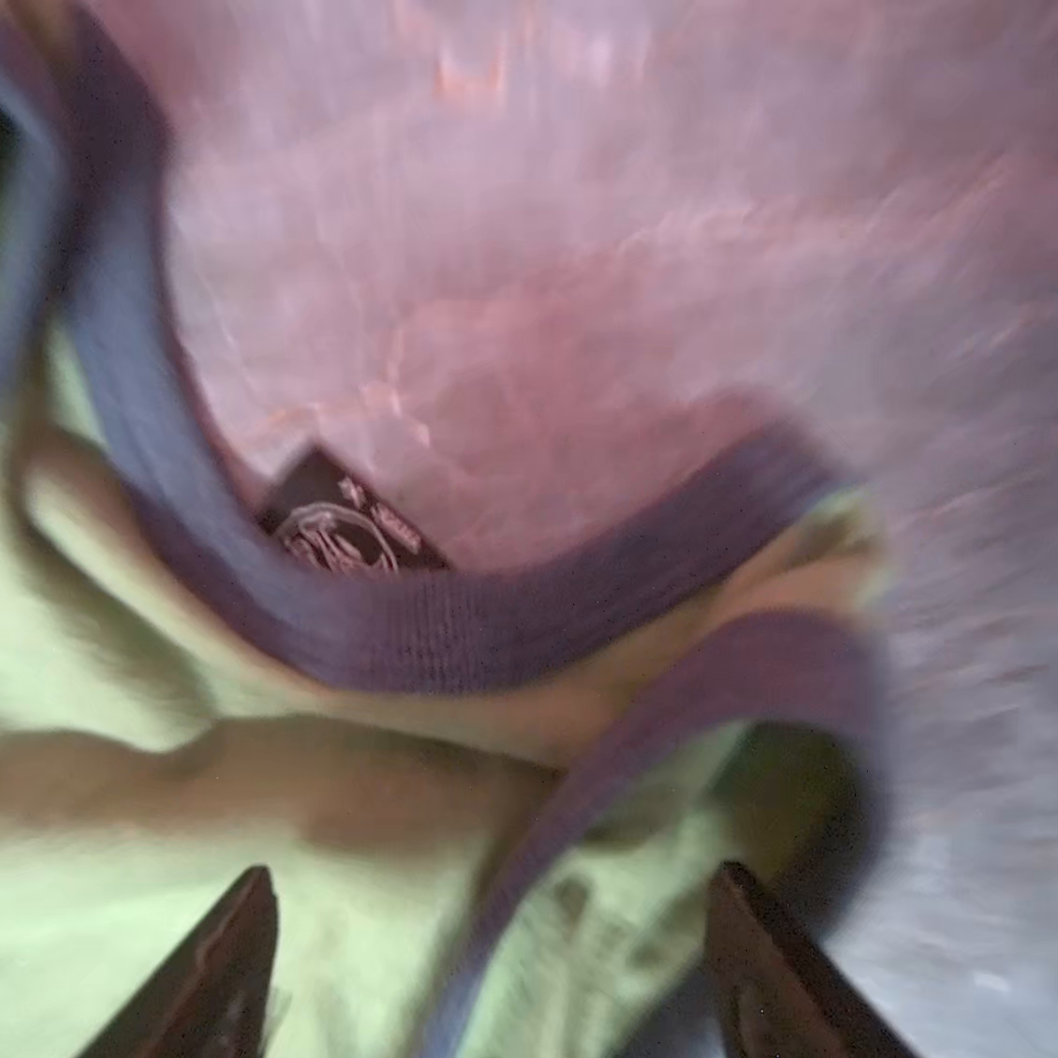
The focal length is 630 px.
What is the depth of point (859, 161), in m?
0.14
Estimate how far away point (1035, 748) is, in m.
0.13
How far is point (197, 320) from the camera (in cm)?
12.7
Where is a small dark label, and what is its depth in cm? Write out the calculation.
Location: (335, 524)
Edge pixels: (326, 569), (383, 500)
Span in the image = √((383 - 326)² + (569 - 500)²) = 89 px
Physical span ≈ 1.7 cm
Distance from the camera = focal length × physical span / span in the image = 630 × 1.7 / 89 = 12.0 cm
